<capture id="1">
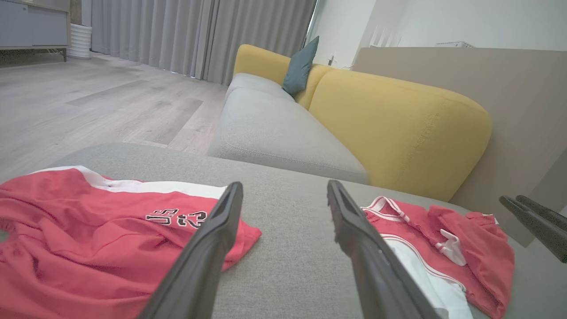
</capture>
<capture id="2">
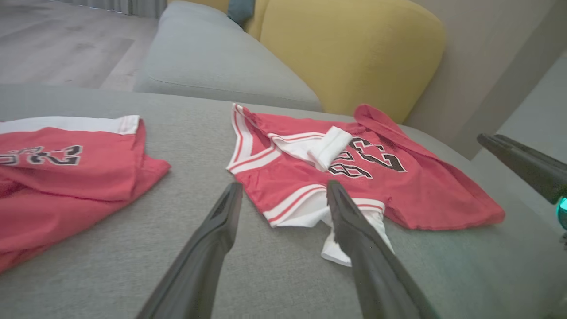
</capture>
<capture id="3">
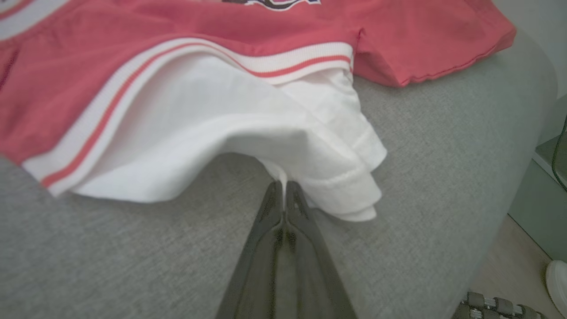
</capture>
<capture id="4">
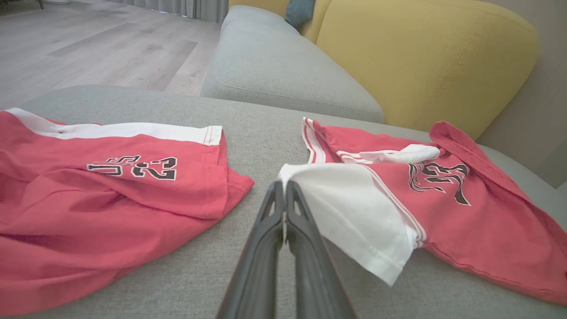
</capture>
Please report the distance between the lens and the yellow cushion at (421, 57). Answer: 61.7 centimetres
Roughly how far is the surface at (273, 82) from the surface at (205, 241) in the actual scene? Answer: 50.7 centimetres
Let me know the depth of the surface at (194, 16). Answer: 292.8 centimetres
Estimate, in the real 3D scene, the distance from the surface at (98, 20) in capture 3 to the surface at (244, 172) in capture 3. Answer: 9.9 centimetres
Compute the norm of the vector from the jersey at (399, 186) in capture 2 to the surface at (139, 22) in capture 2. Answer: 324.9 centimetres
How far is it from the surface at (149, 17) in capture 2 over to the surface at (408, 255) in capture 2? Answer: 379.7 centimetres
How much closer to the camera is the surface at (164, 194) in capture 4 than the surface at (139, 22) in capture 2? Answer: 221.9 centimetres
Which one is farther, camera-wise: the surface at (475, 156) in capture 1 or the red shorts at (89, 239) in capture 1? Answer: The surface at (475, 156) in capture 1
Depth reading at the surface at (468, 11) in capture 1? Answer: 114.2 centimetres
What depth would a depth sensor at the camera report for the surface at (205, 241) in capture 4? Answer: 17.3 centimetres
